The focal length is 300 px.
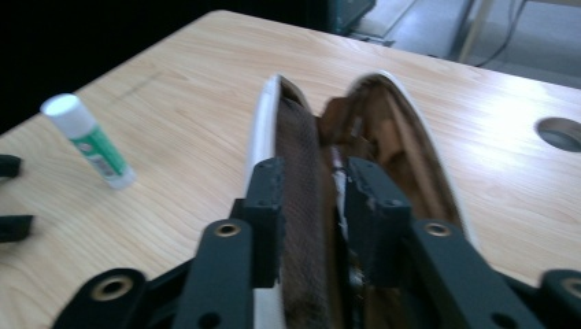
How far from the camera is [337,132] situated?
0.277 meters

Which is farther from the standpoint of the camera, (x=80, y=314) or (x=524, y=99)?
(x=524, y=99)

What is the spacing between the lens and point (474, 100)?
0.333 metres

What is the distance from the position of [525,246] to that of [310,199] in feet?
0.568

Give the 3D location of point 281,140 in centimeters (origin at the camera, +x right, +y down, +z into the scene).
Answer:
(-0.5, -1.6, 20.1)

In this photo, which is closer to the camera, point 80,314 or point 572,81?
point 80,314

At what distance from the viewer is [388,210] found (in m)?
0.073

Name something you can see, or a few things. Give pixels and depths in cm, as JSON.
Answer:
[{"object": "white sole", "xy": [265, 128], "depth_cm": 17.1}]

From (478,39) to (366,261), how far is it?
1.785 meters

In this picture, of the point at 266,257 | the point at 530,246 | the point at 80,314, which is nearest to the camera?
the point at 80,314

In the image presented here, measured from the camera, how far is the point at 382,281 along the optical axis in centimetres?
7.9

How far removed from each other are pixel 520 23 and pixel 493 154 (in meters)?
1.838

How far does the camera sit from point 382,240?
0.075 metres

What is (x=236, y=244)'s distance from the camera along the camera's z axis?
0.214 ft

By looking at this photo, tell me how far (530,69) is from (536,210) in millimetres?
1493

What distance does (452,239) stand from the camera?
6.7 cm

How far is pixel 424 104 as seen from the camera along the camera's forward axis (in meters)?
0.336

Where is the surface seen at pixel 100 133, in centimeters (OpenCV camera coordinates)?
(-16.3, -2.6, 25.5)
